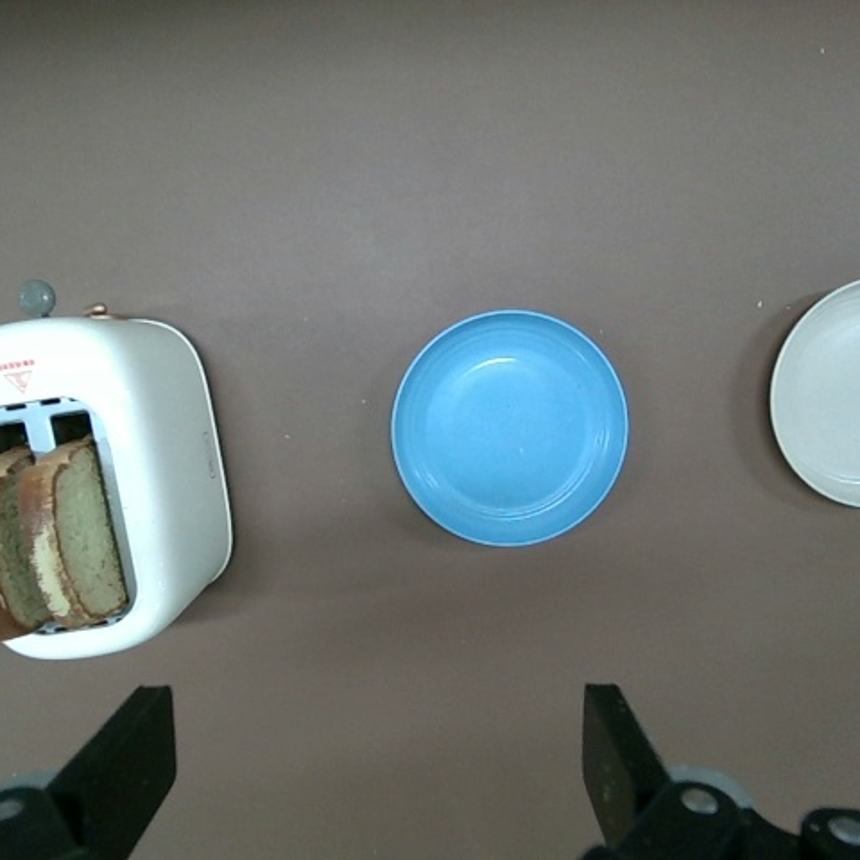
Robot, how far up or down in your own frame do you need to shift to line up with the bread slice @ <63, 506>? Up 0.1 inches
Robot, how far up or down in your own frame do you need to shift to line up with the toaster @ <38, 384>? Up 2.8 inches
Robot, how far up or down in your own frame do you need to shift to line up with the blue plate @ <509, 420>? Up 1.5 inches
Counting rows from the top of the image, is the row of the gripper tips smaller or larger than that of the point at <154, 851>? Smaller
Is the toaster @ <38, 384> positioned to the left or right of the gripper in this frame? Left
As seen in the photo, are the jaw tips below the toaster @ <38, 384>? Yep
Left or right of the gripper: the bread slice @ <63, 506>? Left
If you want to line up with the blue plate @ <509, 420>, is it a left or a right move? Right
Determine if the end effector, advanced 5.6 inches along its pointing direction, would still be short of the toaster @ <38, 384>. Yep
